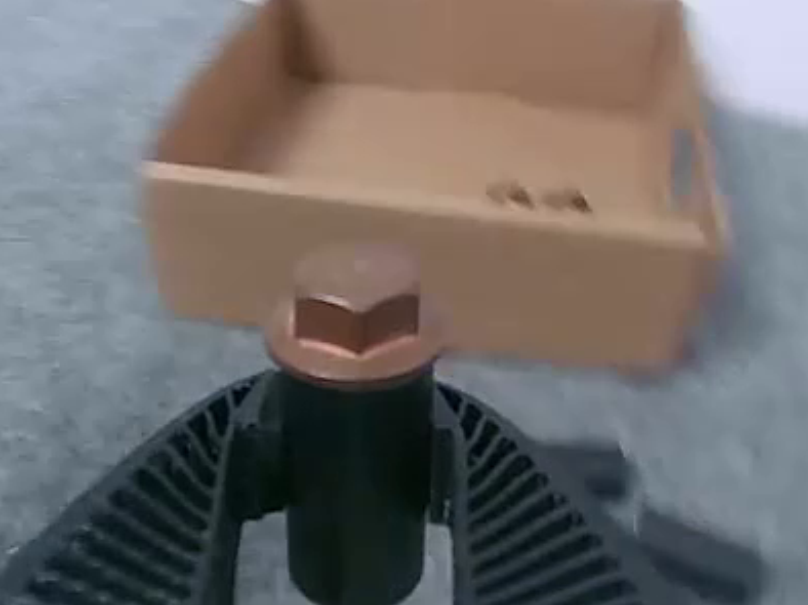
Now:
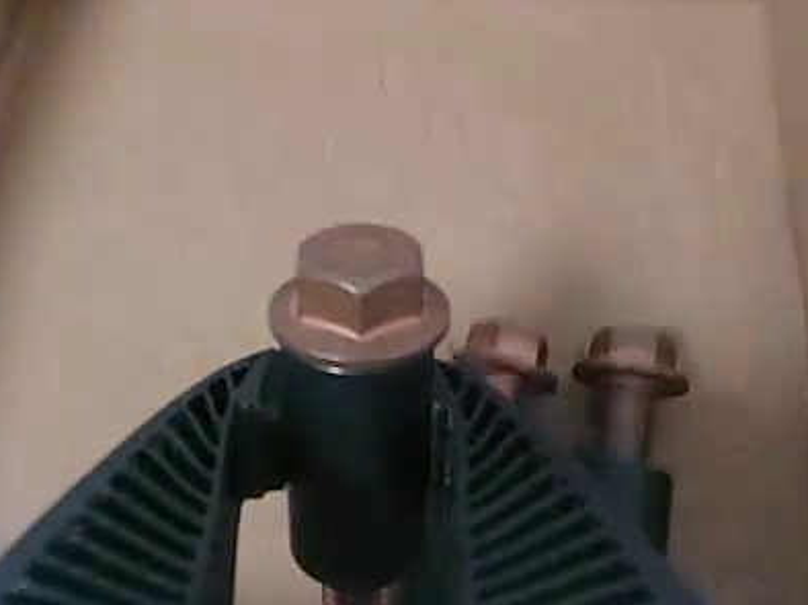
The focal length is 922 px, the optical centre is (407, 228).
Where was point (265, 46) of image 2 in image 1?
[402, 104]
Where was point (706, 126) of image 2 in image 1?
[617, 148]
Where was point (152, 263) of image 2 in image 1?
[345, 169]
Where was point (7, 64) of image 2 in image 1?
[276, 99]
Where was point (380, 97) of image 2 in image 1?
[458, 126]
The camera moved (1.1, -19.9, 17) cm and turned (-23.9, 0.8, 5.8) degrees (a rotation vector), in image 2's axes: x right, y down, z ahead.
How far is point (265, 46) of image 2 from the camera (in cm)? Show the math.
Match in image 1: (402, 104)
Lens distortion: small
Corrected for the turn = (402, 104) rotated by (23.9, -0.8, -5.8) degrees = (351, -335)
Parallax in y = -335 − 46 = -381 px
Pixels from centre = -335 − 228 = -563 px
Depth = (focal length × move down − pixels from centre × move ahead) ÷ parallax = (922 × (-19.9) − (-563) × 17) ÷ (-381) = (-18347.8 − (-9571)) ÷ (-381) = -8776.8 ÷ (-381) = 23.0 cm
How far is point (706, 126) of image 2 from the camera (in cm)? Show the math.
Match in image 1: (617, 148)
Lens distortion: small
Corrected for the turn = (617, 148) rotated by (23.9, -0.8, -5.8) degrees = (600, -303)
Parallax in y = -303 − 126 = -429 px
Pixels from centre = -303 − 228 = -531 px
Depth = (focal length × move down − pixels from centre × move ahead) ÷ parallax = (922 × (-19.9) − (-531) × 17) ÷ (-429) = (-18347.8 − (-9027)) ÷ (-429) = -9320.8 ÷ (-429) = 21.7 cm
